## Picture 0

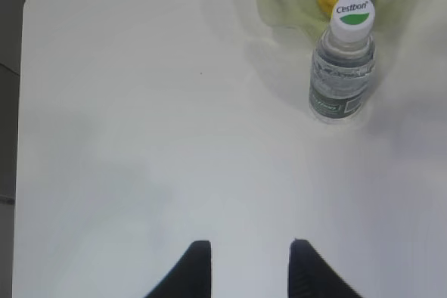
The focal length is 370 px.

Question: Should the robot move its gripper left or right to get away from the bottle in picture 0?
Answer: Left

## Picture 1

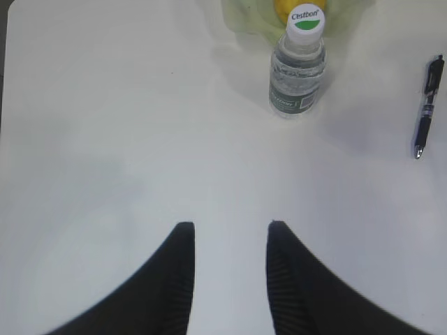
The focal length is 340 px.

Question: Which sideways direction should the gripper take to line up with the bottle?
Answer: Right

